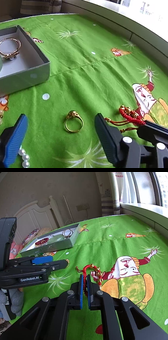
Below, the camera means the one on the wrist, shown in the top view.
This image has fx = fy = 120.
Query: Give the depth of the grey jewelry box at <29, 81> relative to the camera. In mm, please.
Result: It's about 148 mm away.
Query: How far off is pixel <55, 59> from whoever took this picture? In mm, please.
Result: That's 215 mm.
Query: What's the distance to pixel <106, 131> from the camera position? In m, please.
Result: 0.095 m from the camera.
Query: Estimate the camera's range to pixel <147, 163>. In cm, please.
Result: That's 6.9 cm.
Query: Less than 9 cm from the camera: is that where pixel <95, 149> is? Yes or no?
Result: No.
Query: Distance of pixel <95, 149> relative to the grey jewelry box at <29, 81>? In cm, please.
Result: I get 11.7 cm.
